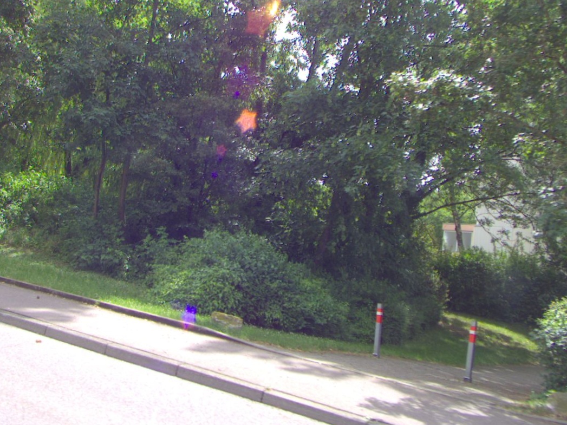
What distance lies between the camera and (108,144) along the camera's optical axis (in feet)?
51.7

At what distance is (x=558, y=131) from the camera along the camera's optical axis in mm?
7808

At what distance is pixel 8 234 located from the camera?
16304mm

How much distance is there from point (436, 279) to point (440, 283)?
1.01ft

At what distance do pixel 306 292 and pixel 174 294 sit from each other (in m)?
3.00

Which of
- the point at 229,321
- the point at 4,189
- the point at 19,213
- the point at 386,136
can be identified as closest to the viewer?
the point at 229,321

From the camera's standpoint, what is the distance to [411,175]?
40.4 ft

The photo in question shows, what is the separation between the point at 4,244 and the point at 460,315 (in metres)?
19.1

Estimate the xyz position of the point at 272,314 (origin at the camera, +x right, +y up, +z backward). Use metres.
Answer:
(-0.23, -1.87, -10.23)

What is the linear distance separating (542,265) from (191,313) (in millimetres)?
21229

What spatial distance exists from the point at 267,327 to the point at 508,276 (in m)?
17.9

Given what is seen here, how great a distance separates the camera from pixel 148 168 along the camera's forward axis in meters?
14.2

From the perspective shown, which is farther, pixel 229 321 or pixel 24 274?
pixel 24 274

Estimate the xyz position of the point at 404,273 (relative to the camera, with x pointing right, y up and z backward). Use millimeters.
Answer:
(3503, -1746, -16532)

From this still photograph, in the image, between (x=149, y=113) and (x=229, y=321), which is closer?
(x=229, y=321)

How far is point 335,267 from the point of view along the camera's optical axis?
50.2 feet

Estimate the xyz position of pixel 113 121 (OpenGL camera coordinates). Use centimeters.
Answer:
(-446, 233, -1368)

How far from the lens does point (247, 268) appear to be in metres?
10.8

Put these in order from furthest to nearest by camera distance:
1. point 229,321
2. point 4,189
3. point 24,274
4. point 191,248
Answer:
point 4,189 → point 191,248 → point 24,274 → point 229,321

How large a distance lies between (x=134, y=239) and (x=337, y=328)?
790 cm

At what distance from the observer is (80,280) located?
38.3 ft

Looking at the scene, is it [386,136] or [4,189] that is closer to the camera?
[386,136]

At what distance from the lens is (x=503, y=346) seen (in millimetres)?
19575
